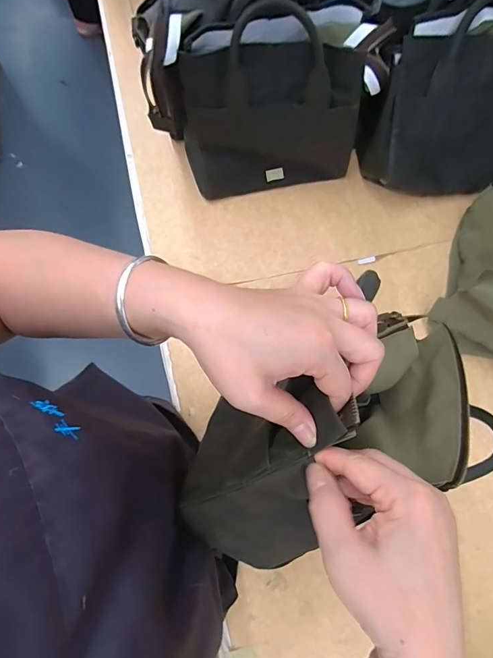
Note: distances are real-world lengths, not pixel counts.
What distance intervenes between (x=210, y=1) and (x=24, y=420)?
52.9cm

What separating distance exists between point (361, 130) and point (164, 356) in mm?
482

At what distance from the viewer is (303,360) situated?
0.22 meters

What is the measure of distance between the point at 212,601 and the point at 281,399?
20.4cm

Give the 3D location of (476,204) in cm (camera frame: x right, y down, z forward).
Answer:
(35.0, -18.6, 59.5)

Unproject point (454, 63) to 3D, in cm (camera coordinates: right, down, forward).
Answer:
(26.6, -33.4, 51.8)

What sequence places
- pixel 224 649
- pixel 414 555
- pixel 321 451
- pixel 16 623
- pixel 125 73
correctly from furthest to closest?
pixel 125 73
pixel 224 649
pixel 321 451
pixel 414 555
pixel 16 623

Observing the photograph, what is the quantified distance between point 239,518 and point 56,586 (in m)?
0.16

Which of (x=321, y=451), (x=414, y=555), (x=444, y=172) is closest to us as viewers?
(x=414, y=555)

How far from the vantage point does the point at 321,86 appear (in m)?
0.52

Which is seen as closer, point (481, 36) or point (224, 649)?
point (224, 649)

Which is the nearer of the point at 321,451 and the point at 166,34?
the point at 321,451

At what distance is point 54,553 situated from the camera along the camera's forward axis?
0.608 feet

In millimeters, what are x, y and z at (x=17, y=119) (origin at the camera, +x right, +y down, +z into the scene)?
(-839, -760, 1585)

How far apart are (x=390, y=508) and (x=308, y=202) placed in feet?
1.82

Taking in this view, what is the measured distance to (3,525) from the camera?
17.3cm

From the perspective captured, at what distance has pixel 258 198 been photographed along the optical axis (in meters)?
0.66

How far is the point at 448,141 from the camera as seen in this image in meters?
0.59

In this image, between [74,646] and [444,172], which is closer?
[74,646]

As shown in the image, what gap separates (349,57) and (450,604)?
56.7 cm

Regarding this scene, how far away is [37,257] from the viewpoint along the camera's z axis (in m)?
0.28

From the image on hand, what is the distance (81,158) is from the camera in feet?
4.87

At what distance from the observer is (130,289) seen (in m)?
0.25
